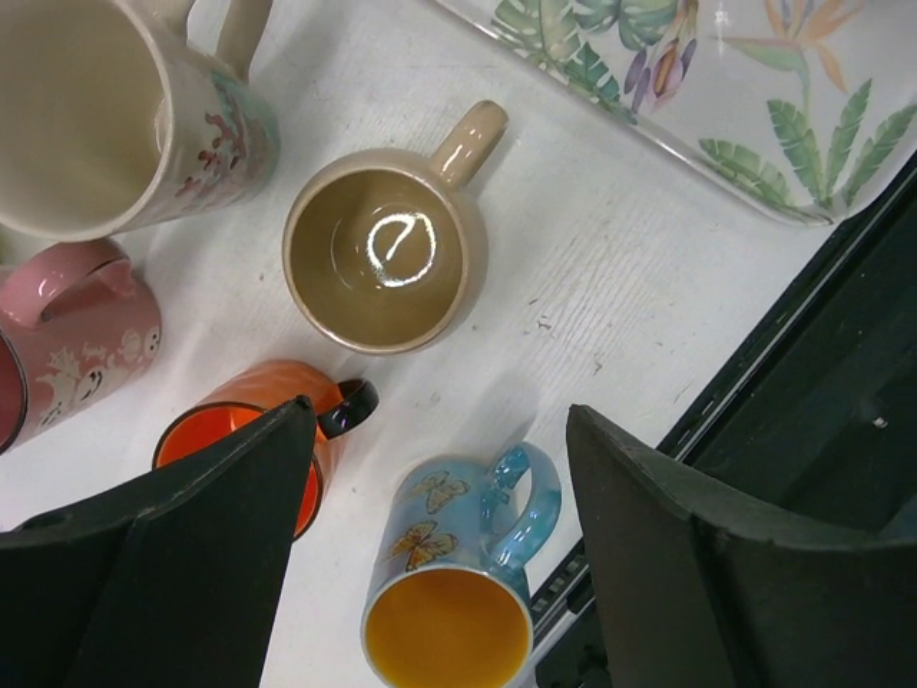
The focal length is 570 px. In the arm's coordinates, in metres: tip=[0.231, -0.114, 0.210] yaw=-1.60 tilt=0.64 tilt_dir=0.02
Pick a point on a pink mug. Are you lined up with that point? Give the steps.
Pink mug: pixel (80, 321)
Going straight down, the gripper lands at: (457, 326)
Offset right in the picture ≈ -0.182 m
Offset up in the picture ≈ 0.000 m
Picture right, in the arm's axes = (cos(yaw), sin(yaw)) = (cos(-1.60), sin(-1.60)) = (-0.029, -1.000)
Picture up, in the arm's axes = (-sin(yaw), cos(yaw)) = (1.000, -0.029)
Move = offset right × picture right + offset up × picture up = -0.182 × (-0.029, -1.000) + 0.000 × (1.000, -0.029) = (0.005, 0.182) m
Target = tip + move = (0.231, -0.114) + (0.005, 0.182) = (0.236, 0.068) m
Distance to move = √(0.005² + 0.182²) = 0.182 m
Lined up (within 0.02 m)? 0.182 ≥ 0.02, so no
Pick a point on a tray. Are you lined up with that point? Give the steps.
Tray: pixel (784, 99)
Going straight down, the gripper lands at: (457, 326)
Offset right in the picture ≈ 0.174 m
Offset up in the picture ≈ 0.111 m
Picture right, in the arm's axes = (cos(yaw), sin(yaw)) = (cos(-1.60), sin(-1.60)) = (-0.029, -1.000)
Picture up, in the arm's axes = (-sin(yaw), cos(yaw)) = (1.000, -0.029)
Move = offset right × picture right + offset up × picture up = 0.174 × (-0.029, -1.000) + 0.111 × (1.000, -0.029) = (0.106, -0.177) m
Target = tip + move = (0.231, -0.114) + (0.106, -0.177) = (0.337, -0.291) m
Distance to move = √(0.106² + (-0.177)²) = 0.206 m
Lined up (within 0.02 m)? 0.206 ≥ 0.02, so no
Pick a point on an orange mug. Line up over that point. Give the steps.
Orange mug: pixel (272, 383)
Going straight down, the gripper lands at: (457, 326)
Offset right in the picture ≈ -0.098 m
Offset up in the picture ≈ -0.037 m
Picture right, in the arm's axes = (cos(yaw), sin(yaw)) = (cos(-1.60), sin(-1.60)) = (-0.029, -1.000)
Picture up, in the arm's axes = (-sin(yaw), cos(yaw)) = (1.000, -0.029)
Move = offset right × picture right + offset up × picture up = -0.098 × (-0.029, -1.000) + (-0.037) × (1.000, -0.029) = (-0.034, 0.099) m
Target = tip + move = (0.231, -0.114) + (-0.034, 0.099) = (0.197, -0.015) m
Distance to move = √((-0.034)² + 0.099²) = 0.105 m
Lined up already (within 0.02 m)? 0.105 ≥ 0.02, so no
